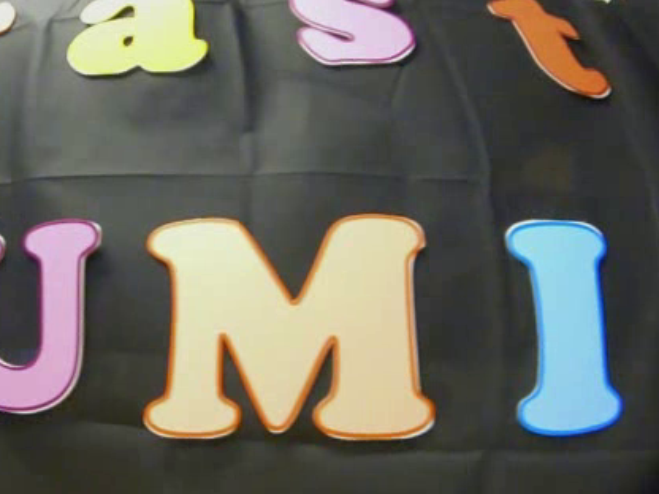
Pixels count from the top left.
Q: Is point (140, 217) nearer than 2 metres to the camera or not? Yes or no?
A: Yes.
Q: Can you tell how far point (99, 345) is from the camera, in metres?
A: I'd estimate 0.593 metres.
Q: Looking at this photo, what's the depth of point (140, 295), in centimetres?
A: It's roughly 62.1 centimetres from the lens.
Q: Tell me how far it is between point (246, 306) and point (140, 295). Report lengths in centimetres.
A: That's roughly 14.2 centimetres.
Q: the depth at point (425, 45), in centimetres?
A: 80.2 centimetres or so.
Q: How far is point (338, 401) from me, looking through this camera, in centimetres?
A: 59.4 centimetres or so.
